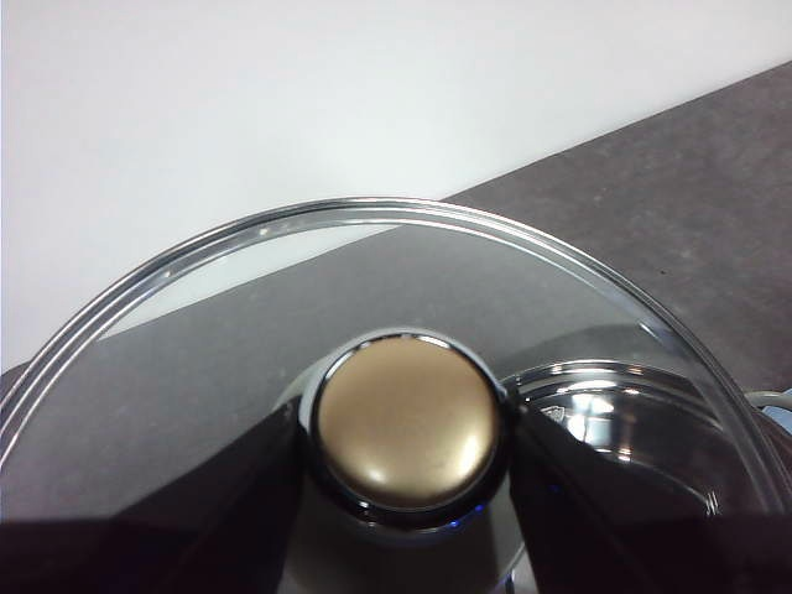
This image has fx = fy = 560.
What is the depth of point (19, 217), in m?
0.641
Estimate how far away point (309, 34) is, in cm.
63.3
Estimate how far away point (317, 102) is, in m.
0.683
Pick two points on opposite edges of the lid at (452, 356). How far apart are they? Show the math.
Physical span ≈ 20.9 cm
Edge pixels: (33, 362), (707, 353)
Apparent span = √((707 - 33)² + (362 - 353)²) = 674 px
